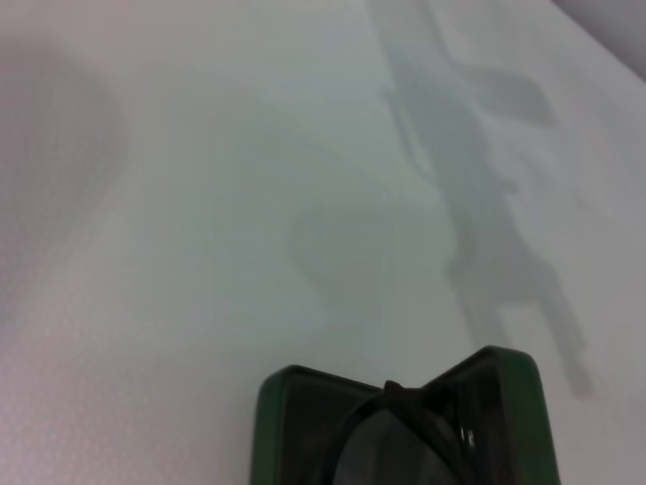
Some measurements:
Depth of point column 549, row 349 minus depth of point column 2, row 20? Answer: Close to 8.5 cm.
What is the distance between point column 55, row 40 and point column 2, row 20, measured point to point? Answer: ~2.1 cm
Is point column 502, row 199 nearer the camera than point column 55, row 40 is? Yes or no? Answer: no
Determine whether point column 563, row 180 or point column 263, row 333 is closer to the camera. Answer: It looks like point column 263, row 333 is nearer.
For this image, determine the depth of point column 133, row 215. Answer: Somewhere near 24.9 cm.
